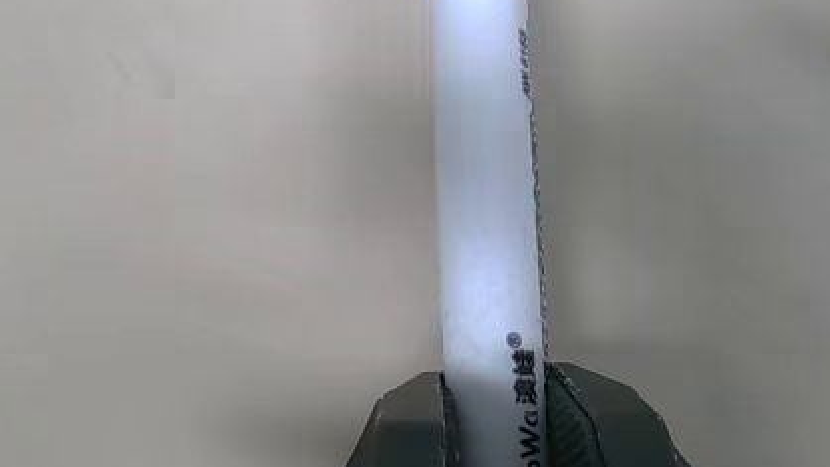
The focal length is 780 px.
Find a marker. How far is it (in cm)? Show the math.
Position in the image: (483, 112)
Edges: (444, 326), (543, 322)
Span in the image = sqrt((543 - 444)**2 + (326 - 322)**2) = 99 px
True span ~ 1.2 cm
Depth = focal length * true span / span in the image = 780 * 1.2 / 99 = 9.5 cm
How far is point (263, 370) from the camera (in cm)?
12.4
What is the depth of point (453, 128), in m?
0.103
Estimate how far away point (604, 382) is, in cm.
8.6
